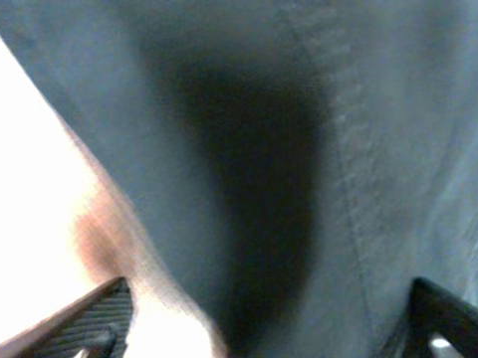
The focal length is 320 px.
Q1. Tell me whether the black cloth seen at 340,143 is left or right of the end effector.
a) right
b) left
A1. a

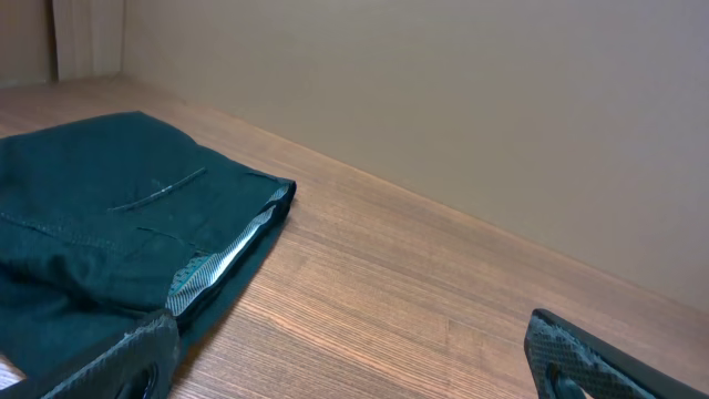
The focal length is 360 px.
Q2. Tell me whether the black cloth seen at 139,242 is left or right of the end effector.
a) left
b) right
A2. a

